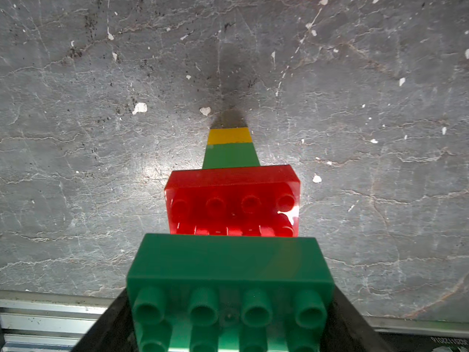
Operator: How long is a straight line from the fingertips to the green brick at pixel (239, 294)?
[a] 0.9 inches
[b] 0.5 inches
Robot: [a]
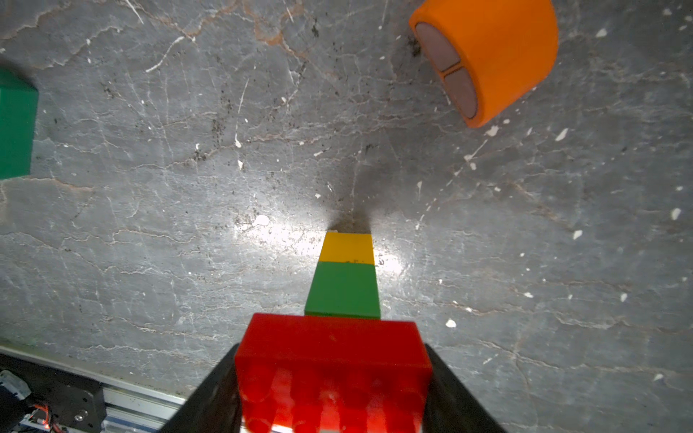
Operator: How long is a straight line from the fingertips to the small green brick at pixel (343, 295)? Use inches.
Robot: 0.9 inches
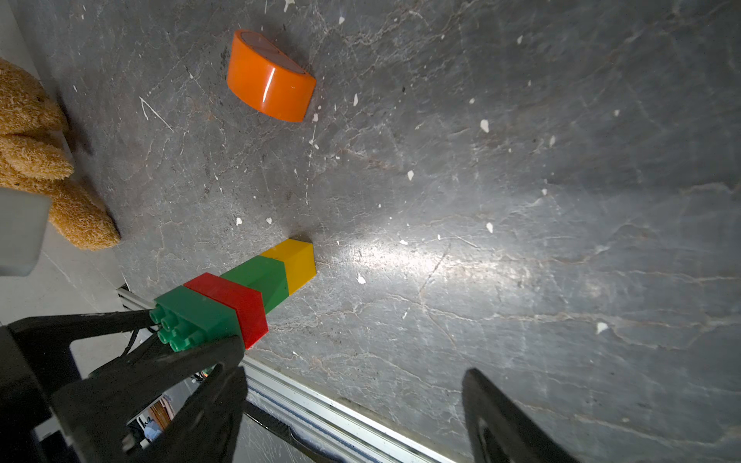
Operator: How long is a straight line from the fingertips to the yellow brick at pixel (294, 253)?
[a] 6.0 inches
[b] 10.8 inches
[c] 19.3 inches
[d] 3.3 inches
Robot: [a]
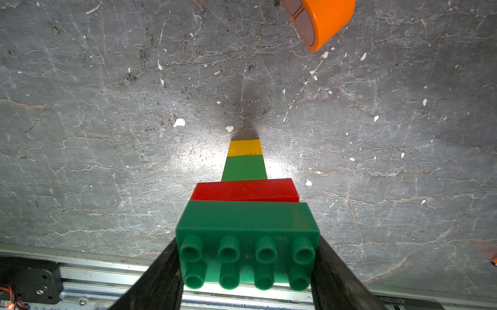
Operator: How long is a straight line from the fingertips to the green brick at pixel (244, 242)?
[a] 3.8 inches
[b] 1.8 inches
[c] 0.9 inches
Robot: [c]
